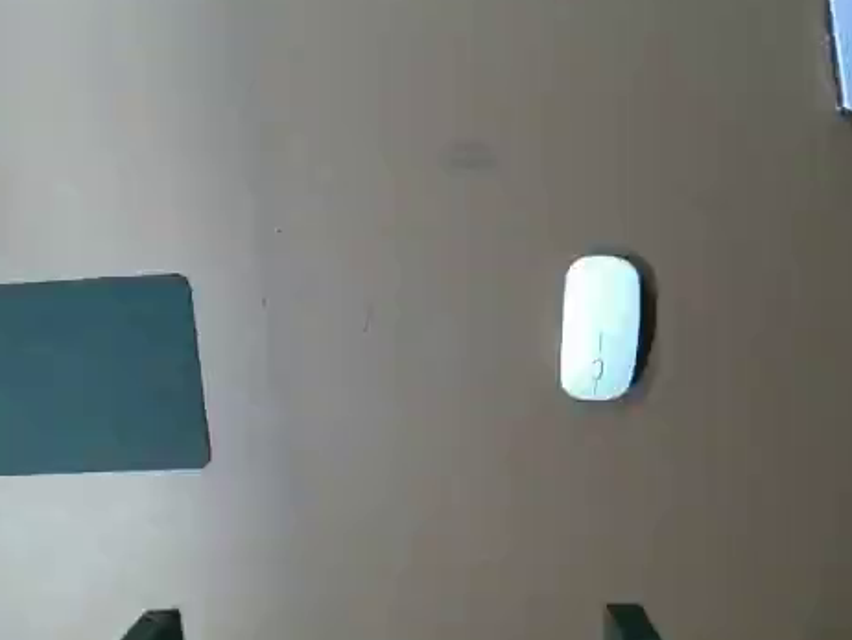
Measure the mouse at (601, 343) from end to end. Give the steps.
Physical size ≈ 11.1 cm
Opposite edges: (601, 255), (601, 399)
Apparent size = 399 − 255 = 144 px
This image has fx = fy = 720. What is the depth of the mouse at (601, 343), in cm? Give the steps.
Depth = focal length × physical size ÷ apparent size = 720 × 11.1 ÷ 144 = 55.5 cm
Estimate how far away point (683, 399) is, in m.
0.57
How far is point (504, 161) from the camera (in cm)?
54.6
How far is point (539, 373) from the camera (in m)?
0.57
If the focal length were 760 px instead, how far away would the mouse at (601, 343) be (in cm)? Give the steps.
Depth = focal length × physical size ÷ apparent size = 760 × 11.1 ÷ 144 = 58.6 cm
